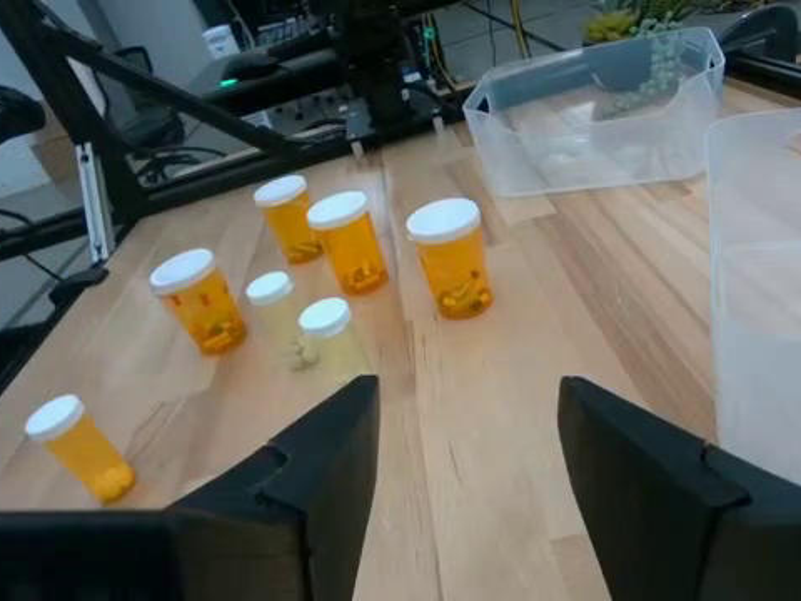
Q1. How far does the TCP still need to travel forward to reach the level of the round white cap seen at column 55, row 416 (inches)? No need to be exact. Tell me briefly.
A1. Approximately 6 inches.

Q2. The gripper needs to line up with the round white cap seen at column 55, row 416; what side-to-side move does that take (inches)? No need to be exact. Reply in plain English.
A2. Roughly 8 inches to the left for the round white cap seen at column 55, row 416.

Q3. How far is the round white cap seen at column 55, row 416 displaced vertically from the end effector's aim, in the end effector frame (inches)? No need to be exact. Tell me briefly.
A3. Roughly 4 inches down.

